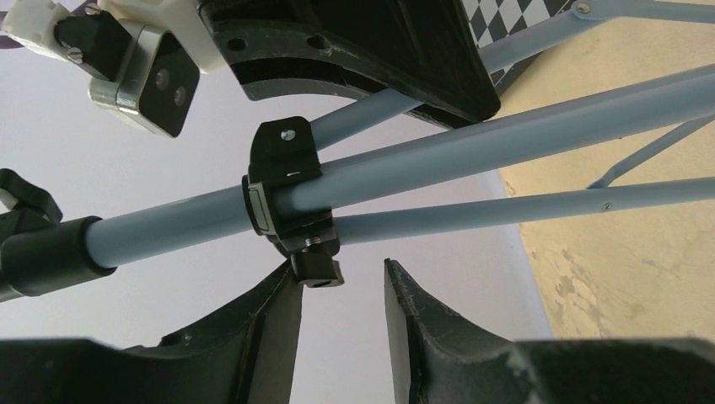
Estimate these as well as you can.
Input: Follow the gripper's pointing line: does it get within 20 mm of the black collar located at (287,189)? Write 1 for yes and 0 for no.
Output: 0
Input: What's the approach distance from the fingertips to the black collar located at (287,189), in millimeters? Number only.
Output: 6
